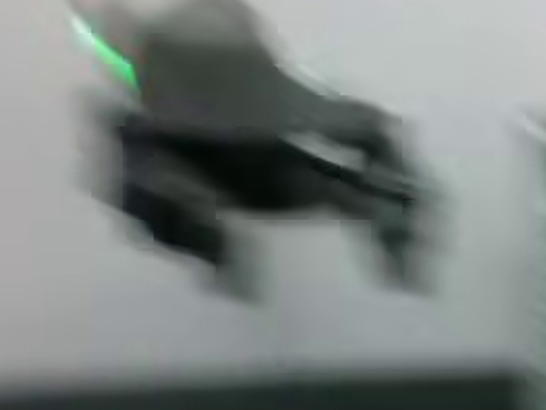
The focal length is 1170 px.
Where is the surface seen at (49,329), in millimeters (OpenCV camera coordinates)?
(-144, 81, 788)

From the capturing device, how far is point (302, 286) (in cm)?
82.7

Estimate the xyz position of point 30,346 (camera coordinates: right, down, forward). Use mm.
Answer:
(-156, 92, 787)

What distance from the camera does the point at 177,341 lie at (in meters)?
0.817

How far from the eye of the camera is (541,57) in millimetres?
830

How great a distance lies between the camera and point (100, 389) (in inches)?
27.96

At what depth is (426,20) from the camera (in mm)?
801

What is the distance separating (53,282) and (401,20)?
28.7cm

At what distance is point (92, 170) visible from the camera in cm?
76.8

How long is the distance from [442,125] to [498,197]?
73 millimetres

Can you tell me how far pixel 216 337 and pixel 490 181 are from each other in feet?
0.741

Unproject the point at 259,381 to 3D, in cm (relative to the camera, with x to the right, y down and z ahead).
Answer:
(-0.9, 11.1, 74.0)

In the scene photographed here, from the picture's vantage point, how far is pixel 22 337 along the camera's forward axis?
0.785 meters

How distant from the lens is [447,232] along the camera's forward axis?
2.786ft

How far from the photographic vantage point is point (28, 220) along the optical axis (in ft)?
2.524
